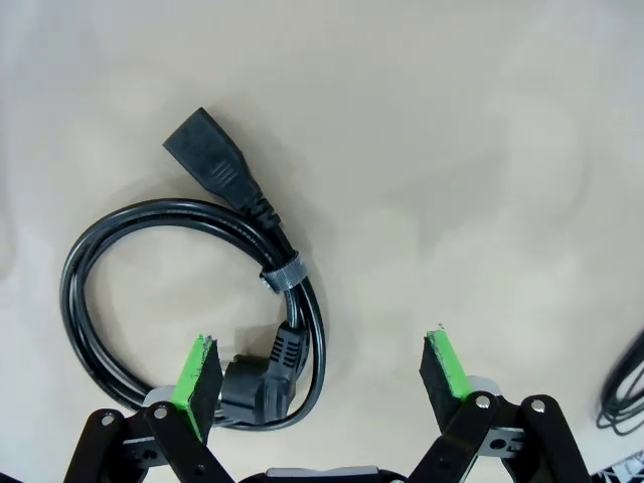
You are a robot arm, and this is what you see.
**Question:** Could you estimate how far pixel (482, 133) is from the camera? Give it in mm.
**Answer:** 159 mm

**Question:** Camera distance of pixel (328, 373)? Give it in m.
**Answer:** 0.210 m

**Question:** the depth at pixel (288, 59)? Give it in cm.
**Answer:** 14.2 cm

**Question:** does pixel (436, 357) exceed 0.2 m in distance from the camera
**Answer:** No

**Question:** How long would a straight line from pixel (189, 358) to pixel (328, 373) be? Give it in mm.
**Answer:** 110 mm

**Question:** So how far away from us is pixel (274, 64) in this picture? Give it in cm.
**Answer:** 14.2 cm

